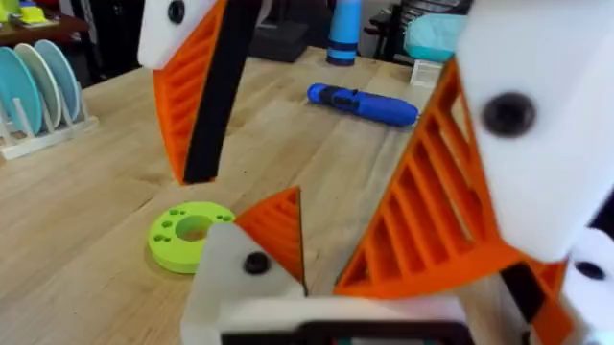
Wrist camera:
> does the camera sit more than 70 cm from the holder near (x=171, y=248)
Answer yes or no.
no
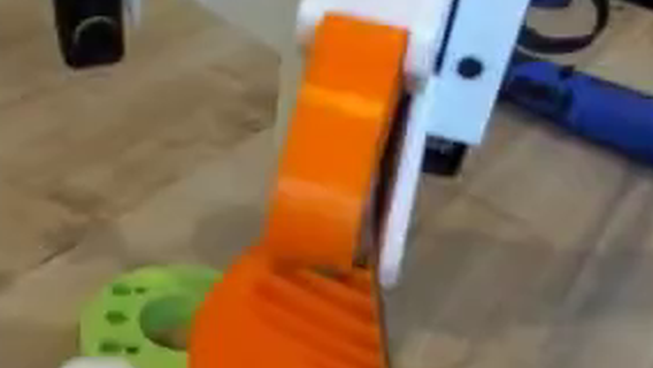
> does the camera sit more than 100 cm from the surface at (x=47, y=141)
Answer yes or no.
no
